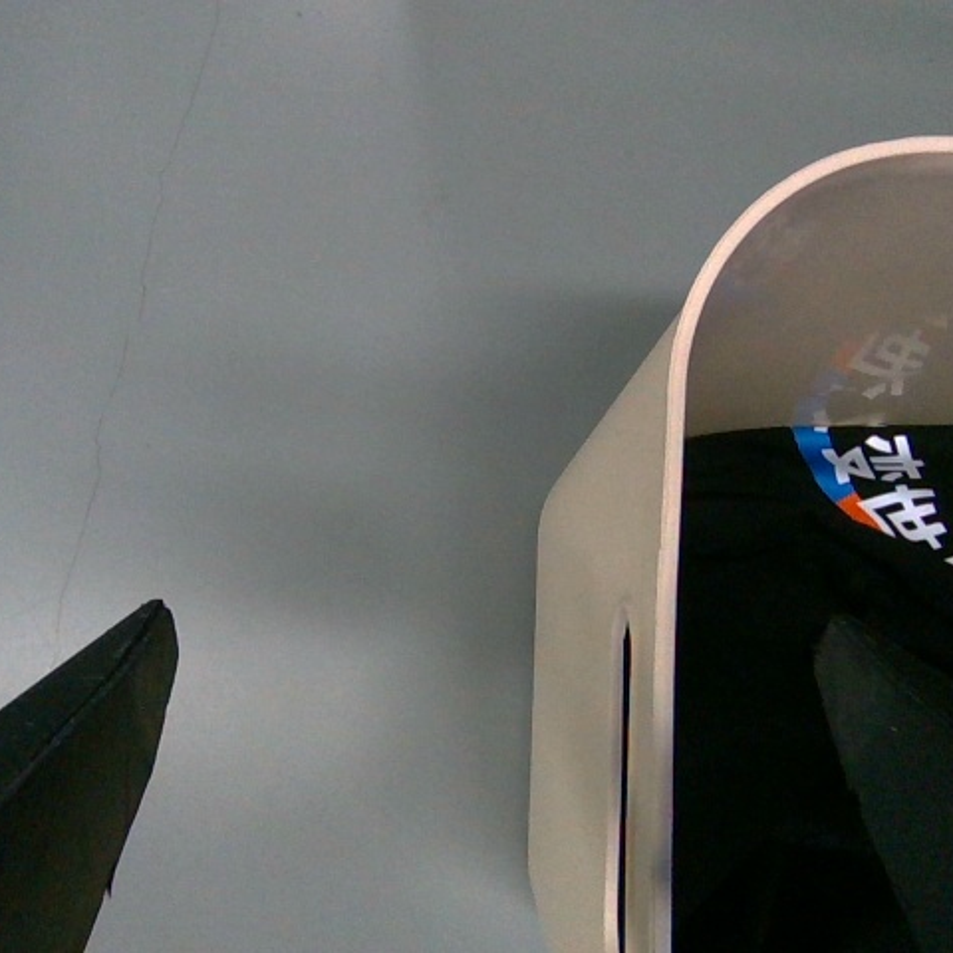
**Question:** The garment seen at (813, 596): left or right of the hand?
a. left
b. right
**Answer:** b

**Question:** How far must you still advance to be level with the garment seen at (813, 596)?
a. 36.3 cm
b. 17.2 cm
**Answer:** b

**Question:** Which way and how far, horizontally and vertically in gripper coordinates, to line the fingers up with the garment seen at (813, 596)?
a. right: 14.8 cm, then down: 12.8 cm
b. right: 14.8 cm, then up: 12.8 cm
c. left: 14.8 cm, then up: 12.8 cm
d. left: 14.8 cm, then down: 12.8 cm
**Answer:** a

